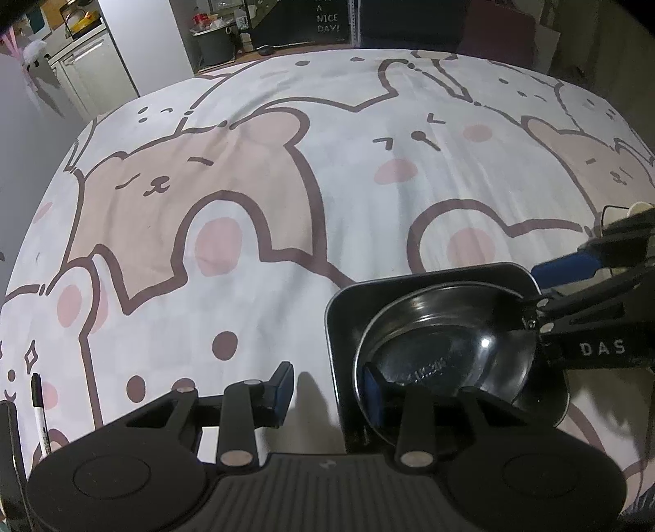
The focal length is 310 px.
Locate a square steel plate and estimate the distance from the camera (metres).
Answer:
[344, 327], 0.154 metres

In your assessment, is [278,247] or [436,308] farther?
[278,247]

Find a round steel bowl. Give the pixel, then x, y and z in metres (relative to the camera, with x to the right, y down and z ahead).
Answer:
(442, 344), at (0.065, 0.025, 0.161)

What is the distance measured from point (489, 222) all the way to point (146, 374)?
0.314 metres

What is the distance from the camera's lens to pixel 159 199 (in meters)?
0.275

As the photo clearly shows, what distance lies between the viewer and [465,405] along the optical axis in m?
0.079

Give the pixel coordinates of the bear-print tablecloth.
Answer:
(246, 184)

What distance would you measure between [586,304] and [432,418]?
94 mm

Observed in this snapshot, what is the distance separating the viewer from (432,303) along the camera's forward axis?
0.154m

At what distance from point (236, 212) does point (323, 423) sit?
0.624 feet

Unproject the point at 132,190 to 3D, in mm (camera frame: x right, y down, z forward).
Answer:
(-226, -126, 288)

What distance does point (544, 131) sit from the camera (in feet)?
0.996

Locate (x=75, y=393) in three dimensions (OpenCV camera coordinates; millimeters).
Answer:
(-227, 85, 197)

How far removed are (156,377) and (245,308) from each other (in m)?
0.089

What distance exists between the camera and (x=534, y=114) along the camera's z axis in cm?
32.2

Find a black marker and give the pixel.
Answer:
[39,409]

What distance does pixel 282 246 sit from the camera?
239 mm

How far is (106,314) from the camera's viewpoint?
0.226 metres

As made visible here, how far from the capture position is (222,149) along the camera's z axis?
0.984ft

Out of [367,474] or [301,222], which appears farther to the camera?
[301,222]

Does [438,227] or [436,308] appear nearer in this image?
[436,308]
